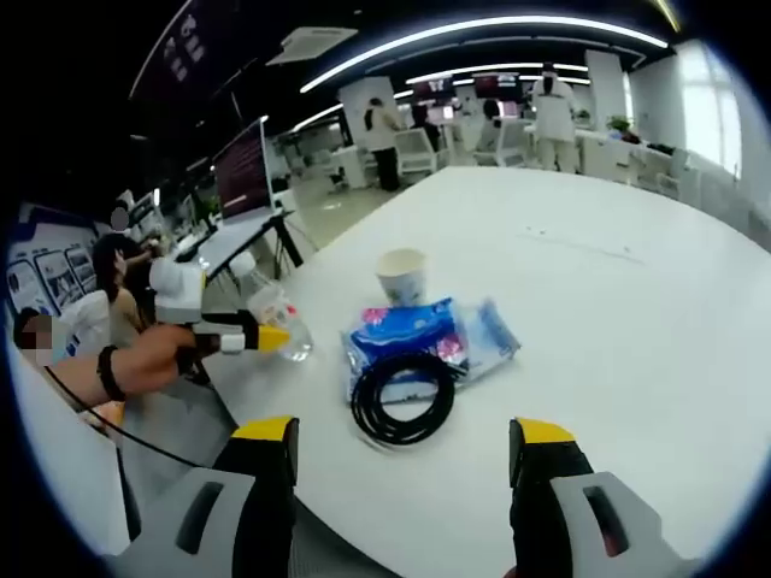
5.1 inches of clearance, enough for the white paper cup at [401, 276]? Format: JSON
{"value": true}
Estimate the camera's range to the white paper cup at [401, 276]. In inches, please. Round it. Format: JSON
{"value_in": 13}
